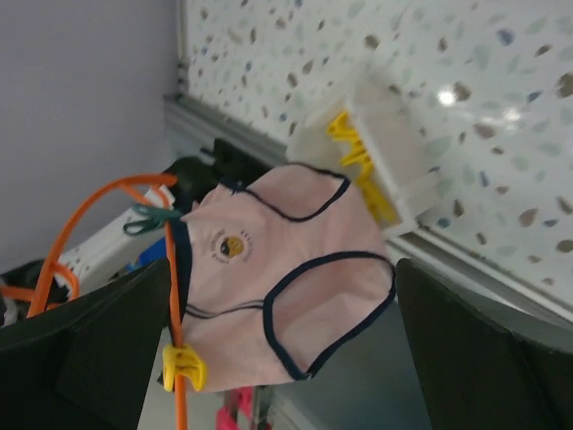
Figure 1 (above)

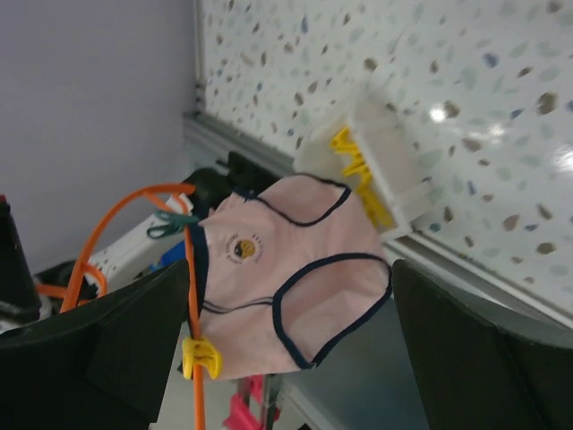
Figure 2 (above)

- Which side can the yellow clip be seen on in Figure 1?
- left
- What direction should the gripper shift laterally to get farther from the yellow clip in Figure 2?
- right
